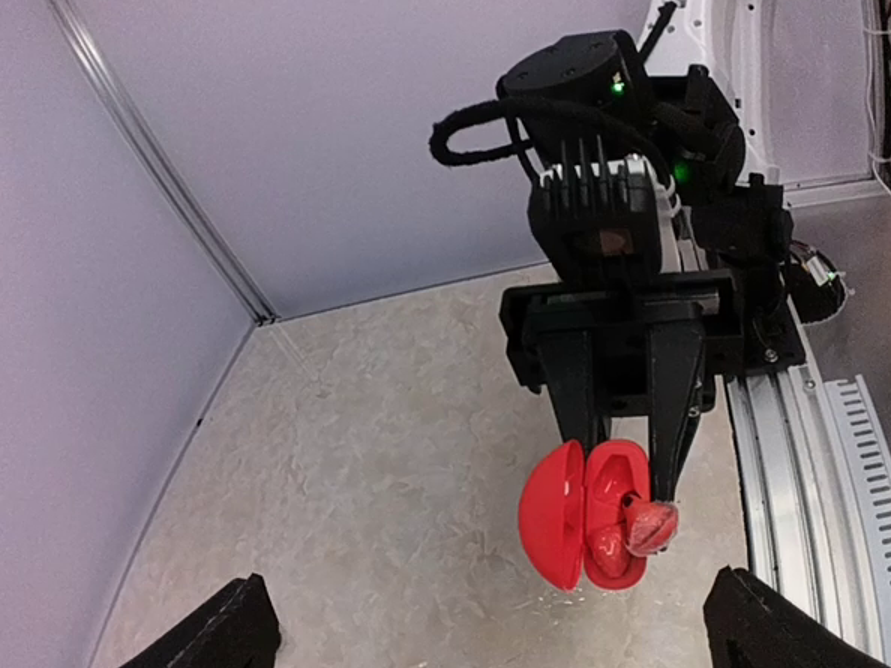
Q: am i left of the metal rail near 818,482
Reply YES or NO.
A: YES
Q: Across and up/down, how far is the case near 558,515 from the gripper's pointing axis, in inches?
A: right 0.8 in, down 0.8 in
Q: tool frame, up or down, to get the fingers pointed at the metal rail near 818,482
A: down
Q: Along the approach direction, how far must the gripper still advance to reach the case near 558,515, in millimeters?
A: 48 mm
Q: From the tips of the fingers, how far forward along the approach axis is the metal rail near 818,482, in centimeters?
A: 19.9 cm
